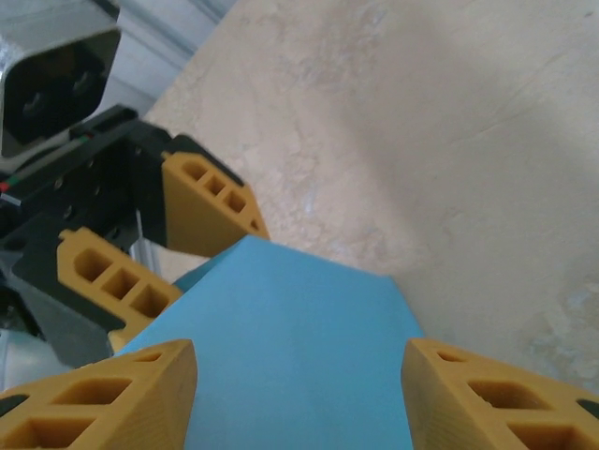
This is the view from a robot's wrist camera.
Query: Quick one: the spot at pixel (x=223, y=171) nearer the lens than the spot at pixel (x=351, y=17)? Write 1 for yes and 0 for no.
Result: 1
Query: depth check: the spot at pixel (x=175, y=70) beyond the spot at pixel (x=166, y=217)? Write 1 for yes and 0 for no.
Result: 1
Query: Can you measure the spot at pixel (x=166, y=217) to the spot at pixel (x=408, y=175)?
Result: About 7.0in
